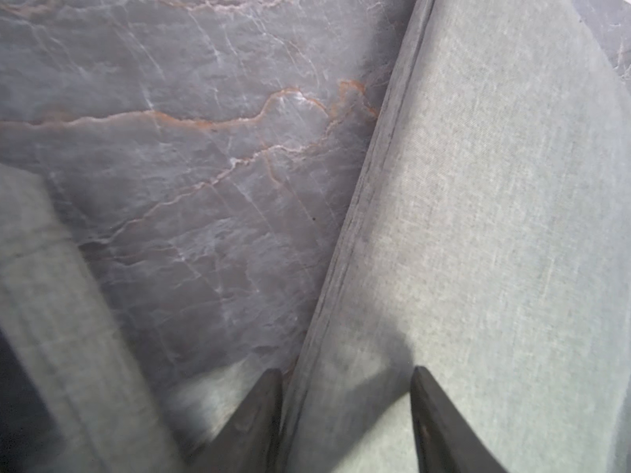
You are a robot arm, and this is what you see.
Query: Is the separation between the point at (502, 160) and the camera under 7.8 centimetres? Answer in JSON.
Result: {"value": false}
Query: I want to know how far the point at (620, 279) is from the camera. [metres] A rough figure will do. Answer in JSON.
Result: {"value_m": 0.14}
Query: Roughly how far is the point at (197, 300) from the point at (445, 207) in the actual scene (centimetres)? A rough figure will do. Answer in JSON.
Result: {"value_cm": 10}
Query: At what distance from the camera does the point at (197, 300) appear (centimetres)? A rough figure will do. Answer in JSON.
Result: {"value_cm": 11}
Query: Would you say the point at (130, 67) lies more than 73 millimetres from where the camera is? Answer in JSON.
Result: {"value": true}
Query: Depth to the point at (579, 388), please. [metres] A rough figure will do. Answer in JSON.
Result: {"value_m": 0.13}
